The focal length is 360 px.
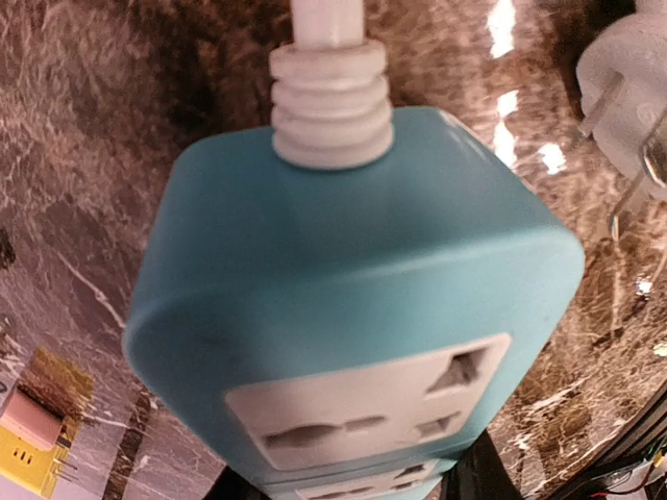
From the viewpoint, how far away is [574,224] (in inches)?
2.82

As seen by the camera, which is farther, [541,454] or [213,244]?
[541,454]

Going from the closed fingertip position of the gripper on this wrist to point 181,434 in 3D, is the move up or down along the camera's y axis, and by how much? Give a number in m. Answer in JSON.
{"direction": "down", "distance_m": 0.043}

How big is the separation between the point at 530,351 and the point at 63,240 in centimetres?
11.4

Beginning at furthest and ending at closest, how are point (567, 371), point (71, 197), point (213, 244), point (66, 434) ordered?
point (66, 434) > point (567, 371) > point (71, 197) > point (213, 244)

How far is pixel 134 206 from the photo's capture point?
7.7 centimetres

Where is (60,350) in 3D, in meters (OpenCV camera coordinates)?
(-0.117, 0.044, 0.124)

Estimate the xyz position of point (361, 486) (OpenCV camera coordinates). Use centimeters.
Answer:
(0.9, 5.7, 7.4)

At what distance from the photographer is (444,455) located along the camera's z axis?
6.7 centimetres

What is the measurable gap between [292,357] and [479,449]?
0.204 feet

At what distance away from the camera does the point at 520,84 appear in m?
0.055

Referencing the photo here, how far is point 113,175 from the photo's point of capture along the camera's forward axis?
7.2 cm

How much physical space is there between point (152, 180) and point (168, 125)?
0.046ft

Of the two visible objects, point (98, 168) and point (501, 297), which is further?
point (98, 168)

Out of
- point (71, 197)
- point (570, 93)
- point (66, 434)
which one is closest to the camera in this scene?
point (570, 93)

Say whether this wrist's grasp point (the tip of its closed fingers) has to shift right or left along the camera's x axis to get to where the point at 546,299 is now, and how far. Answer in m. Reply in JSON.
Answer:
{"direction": "right", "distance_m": 0.023}

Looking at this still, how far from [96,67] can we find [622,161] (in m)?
0.114

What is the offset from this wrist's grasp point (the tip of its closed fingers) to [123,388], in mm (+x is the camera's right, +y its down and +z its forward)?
(-94, 8, 44)

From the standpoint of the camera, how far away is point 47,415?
0.581 feet

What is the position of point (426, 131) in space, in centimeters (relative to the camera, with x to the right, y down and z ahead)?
(1.4, -1.6, 4.5)

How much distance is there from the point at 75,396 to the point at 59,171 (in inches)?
5.88

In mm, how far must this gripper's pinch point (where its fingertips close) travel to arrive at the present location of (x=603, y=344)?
101

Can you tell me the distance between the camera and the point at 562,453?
170 mm

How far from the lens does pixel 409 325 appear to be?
34mm

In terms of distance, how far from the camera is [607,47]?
0.149 ft

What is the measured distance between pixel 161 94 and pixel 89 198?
3.6 centimetres
